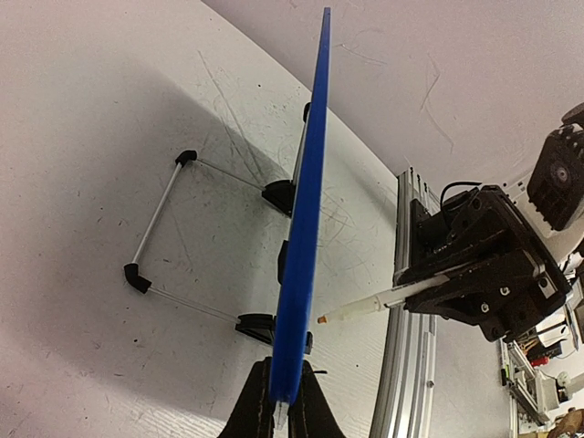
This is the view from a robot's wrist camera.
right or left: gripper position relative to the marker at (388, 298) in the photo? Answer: left
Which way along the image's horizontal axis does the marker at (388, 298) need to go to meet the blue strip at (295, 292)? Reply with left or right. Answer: left
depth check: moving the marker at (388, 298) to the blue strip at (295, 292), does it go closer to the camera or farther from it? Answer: closer
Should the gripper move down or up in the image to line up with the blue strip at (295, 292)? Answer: up
